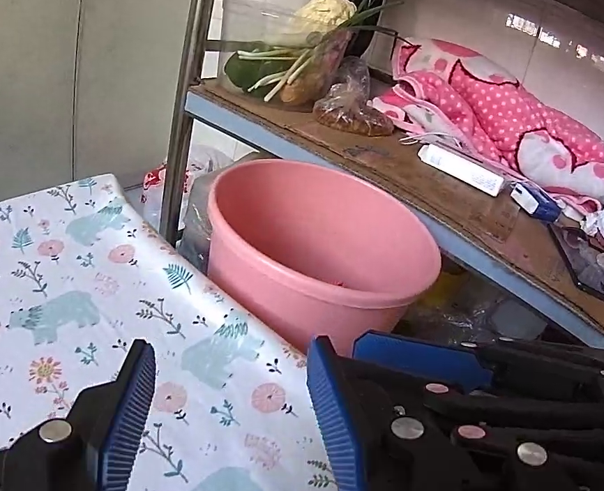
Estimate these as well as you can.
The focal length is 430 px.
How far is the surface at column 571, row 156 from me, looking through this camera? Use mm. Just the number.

595

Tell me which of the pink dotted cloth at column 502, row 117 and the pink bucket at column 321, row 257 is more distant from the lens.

pink dotted cloth

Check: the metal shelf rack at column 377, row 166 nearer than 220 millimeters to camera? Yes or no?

no

